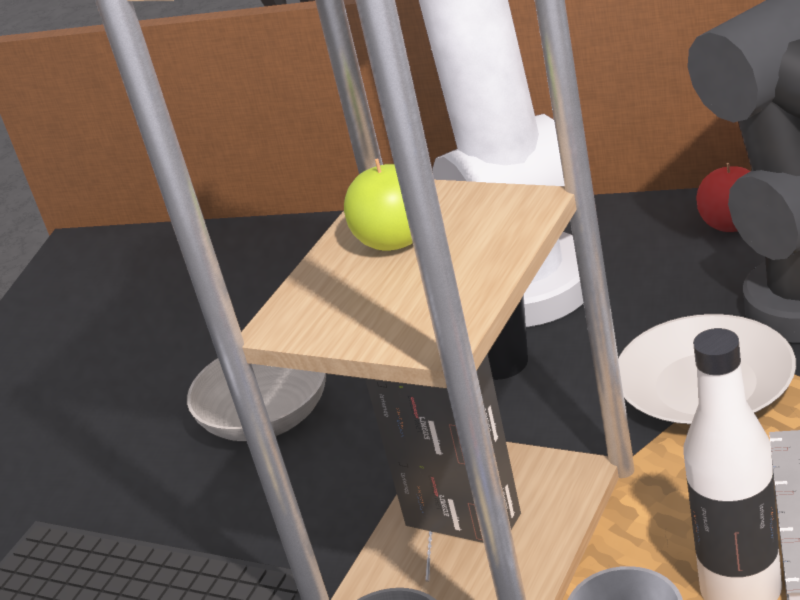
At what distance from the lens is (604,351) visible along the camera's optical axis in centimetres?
110.8

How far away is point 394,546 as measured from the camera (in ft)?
3.772

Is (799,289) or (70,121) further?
(70,121)

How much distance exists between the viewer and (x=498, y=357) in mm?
1311

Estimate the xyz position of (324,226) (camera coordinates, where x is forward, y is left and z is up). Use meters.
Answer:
(1.639, 0.088, 0.086)

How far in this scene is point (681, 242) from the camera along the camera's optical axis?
1.458 m

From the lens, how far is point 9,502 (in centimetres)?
132.8

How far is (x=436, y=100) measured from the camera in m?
1.548

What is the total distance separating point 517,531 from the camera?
1135mm

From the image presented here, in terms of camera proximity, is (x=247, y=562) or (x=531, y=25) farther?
(x=531, y=25)

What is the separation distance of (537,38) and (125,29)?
0.736 meters

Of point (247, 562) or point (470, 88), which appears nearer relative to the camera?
point (247, 562)

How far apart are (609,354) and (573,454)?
126 mm

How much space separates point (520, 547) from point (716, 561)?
0.562 ft

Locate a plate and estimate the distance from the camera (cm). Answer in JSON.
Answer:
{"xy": [673, 369], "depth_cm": 128.0}

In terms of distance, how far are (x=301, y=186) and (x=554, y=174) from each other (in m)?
0.417

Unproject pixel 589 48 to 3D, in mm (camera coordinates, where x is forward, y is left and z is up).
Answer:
(1472, -199, 264)

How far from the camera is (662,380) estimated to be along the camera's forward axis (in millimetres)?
1271
